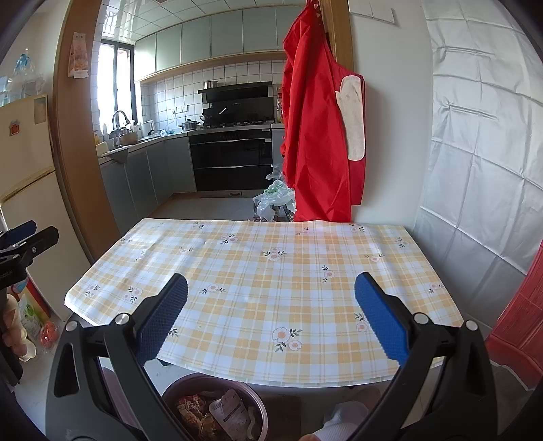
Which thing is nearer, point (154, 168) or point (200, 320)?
point (200, 320)

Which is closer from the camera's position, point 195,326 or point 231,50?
point 195,326

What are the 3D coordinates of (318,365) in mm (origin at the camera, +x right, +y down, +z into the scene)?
(90, 286, 322)

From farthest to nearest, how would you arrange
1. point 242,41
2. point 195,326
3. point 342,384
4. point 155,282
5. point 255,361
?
point 242,41, point 155,282, point 195,326, point 255,361, point 342,384

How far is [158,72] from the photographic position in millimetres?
1828

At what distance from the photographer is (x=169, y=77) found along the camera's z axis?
6.869 ft

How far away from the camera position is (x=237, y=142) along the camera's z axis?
6.627ft

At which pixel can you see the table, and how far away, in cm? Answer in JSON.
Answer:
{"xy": [265, 258], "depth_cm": 63.0}

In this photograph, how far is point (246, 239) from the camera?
72.6cm

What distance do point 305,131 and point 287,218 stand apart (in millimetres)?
904

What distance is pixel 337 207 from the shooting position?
743 mm

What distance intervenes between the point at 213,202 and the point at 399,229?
1855 mm

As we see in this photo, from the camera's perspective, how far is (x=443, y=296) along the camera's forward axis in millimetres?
405

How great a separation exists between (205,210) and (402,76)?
1946mm

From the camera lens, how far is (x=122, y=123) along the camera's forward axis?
183.1cm

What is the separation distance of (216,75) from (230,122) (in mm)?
779

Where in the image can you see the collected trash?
(221, 412)

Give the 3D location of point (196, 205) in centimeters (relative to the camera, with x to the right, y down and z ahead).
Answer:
(-80.9, -13.2, 214.5)

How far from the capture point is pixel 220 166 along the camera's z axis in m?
2.15

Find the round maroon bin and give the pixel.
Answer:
(176,390)
